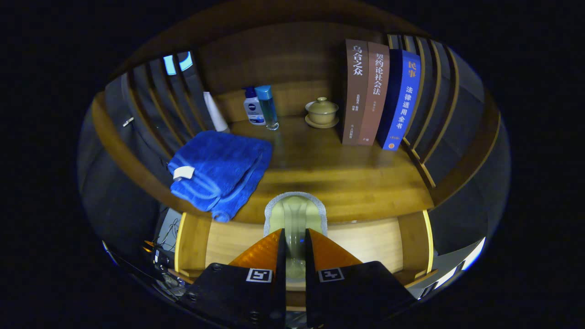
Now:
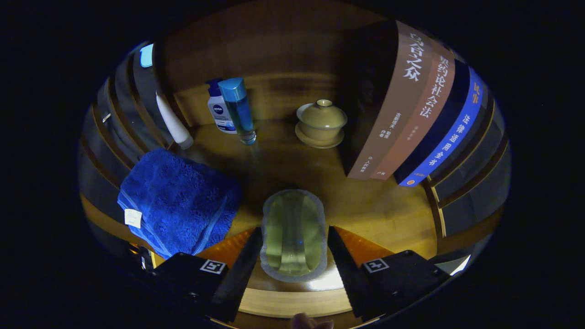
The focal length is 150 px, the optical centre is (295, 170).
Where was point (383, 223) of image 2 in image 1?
[371, 171]
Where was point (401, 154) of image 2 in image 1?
[373, 122]
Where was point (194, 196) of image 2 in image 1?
[244, 149]
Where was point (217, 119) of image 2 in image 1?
[250, 114]
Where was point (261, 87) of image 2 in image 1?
[280, 92]
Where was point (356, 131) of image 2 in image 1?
[343, 113]
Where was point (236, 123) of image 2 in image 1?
[266, 115]
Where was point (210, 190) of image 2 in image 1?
[254, 146]
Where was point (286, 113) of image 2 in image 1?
[299, 110]
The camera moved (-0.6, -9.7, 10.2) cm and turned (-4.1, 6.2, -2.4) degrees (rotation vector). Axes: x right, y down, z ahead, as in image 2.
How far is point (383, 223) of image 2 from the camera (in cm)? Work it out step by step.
In image 1: (371, 171)
Lens distortion: too large to triangulate
Depth by eye ≈ 17.1 cm
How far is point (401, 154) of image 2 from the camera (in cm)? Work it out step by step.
In image 1: (373, 122)
Lens distortion: too large to triangulate
Depth by eye ≈ 15.6 cm
